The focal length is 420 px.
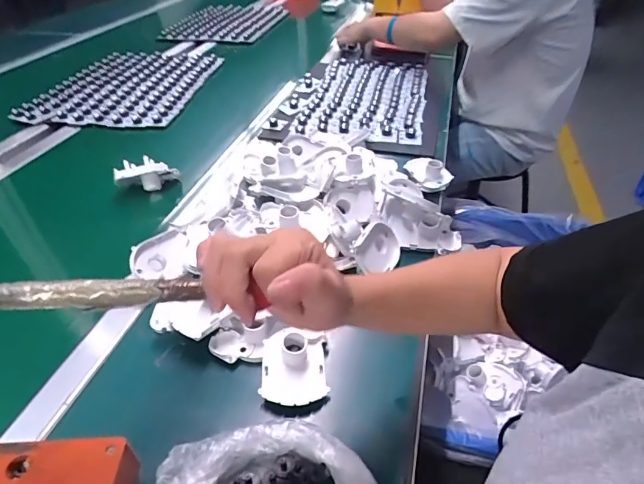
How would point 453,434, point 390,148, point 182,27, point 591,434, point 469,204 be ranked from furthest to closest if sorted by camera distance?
point 182,27 → point 469,204 → point 390,148 → point 453,434 → point 591,434

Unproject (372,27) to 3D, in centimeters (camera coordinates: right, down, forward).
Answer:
(12.4, -52.6, 102.1)

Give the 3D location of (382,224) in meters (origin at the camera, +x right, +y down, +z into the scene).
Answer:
(0.083, -0.025, 0.572)

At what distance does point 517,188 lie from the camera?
4.046 ft

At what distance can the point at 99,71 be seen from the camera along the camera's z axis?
1081mm

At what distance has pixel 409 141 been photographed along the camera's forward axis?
81.6 cm

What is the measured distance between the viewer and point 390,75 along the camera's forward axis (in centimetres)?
102.5

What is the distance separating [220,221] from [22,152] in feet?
1.92

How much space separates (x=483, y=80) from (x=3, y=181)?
3.431ft

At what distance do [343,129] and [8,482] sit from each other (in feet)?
2.35

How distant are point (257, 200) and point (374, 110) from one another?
1.283 feet

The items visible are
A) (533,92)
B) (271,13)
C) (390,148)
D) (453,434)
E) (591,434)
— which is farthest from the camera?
(271,13)

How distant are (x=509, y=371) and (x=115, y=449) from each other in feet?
1.99

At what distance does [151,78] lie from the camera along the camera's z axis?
105.5cm

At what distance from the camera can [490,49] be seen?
92.0 centimetres

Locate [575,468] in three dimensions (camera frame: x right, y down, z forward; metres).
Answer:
(0.143, 0.127, 0.235)

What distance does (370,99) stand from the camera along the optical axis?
36.95 inches

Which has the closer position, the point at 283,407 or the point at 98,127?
the point at 283,407

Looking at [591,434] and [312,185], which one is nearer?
[591,434]

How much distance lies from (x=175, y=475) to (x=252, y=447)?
0.219 feet

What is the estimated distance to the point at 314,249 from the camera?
10.58 inches

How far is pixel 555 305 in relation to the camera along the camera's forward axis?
0.31 m

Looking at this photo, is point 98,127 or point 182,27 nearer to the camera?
point 98,127
